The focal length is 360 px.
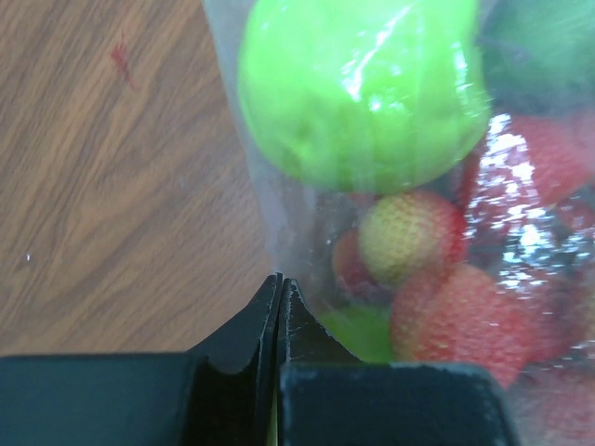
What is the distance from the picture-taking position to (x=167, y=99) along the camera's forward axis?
0.639 feet

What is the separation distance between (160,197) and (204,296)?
2.43 inches

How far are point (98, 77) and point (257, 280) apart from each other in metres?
0.144

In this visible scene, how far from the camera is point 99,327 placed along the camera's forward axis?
8.81 inches

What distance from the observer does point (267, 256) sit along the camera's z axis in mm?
197

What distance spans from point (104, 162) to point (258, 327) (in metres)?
0.167

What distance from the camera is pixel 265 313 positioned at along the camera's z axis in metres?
0.103

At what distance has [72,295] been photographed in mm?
224

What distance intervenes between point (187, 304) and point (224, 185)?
0.073m

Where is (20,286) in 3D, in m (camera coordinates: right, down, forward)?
(-0.183, 0.039, 0.231)

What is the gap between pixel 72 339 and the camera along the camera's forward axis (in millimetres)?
229

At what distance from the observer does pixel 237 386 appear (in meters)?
0.044

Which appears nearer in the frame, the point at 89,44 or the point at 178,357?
the point at 178,357

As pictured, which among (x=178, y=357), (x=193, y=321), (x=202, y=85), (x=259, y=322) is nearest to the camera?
(x=178, y=357)

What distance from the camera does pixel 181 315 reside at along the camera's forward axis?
0.212 meters

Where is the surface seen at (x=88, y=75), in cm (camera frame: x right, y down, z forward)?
(-12.1, -8.5, 20.2)
